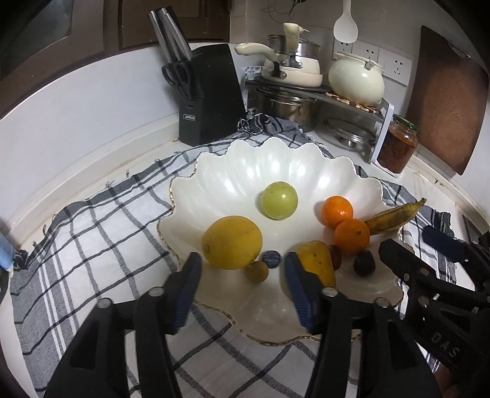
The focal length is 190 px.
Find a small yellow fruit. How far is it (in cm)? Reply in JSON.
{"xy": [232, 242], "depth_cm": 16.2}
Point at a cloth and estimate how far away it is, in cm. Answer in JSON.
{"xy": [101, 248], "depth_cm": 21.0}
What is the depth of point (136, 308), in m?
0.06
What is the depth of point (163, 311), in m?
0.07
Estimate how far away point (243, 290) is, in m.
0.18
